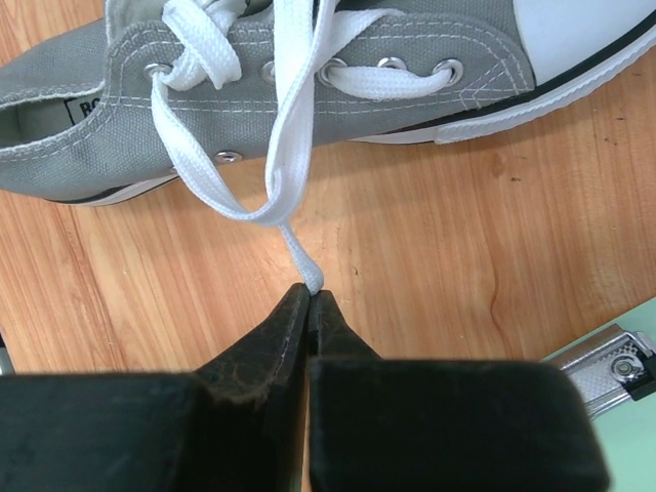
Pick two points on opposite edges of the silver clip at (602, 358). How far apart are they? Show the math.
True size ≈ 2.9 cm
Opposite edges: (590, 335), (626, 401)
Size in the image = sqrt((626 - 590)^2 + (401 - 335)^2) = 75 px
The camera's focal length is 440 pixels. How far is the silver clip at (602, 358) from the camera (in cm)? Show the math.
Depth = focal length * true size / size in the image = 440 * 2.9 / 75 = 17.0 cm
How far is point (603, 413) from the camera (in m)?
0.177
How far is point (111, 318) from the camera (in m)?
0.218
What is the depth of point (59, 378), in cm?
3.4
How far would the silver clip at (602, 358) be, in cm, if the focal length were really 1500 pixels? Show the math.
Depth = focal length * true size / size in the image = 1500 * 2.9 / 75 = 58.0 cm
